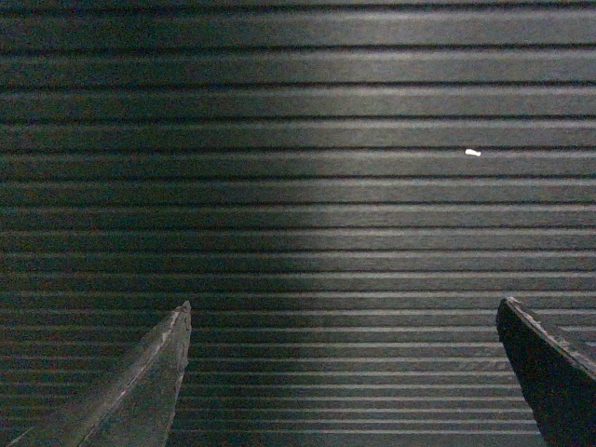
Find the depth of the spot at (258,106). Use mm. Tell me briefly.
The range from the camera to the spot at (258,106) is 257 millimetres.
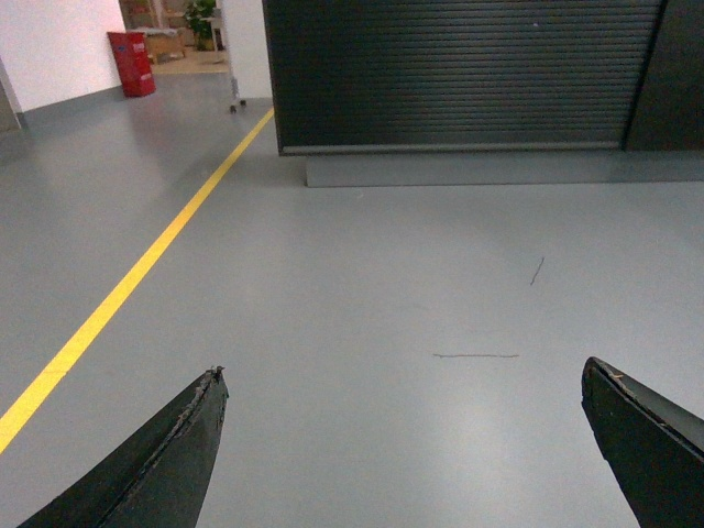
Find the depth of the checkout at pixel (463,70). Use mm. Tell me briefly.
The range from the camera to the checkout at pixel (463,70) is 1591 millimetres.
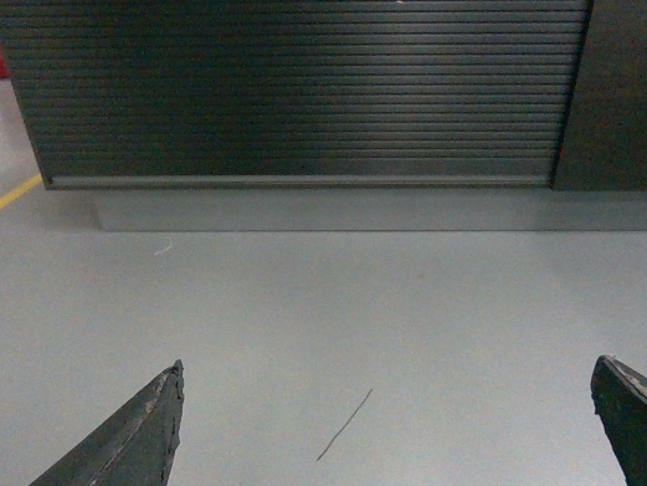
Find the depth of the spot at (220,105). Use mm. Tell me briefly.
The range from the camera to the spot at (220,105) is 1239 millimetres.
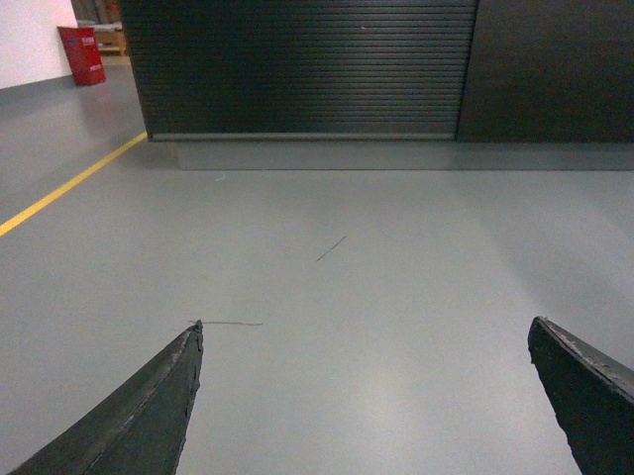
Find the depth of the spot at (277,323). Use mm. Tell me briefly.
The range from the camera to the spot at (277,323) is 969 millimetres.
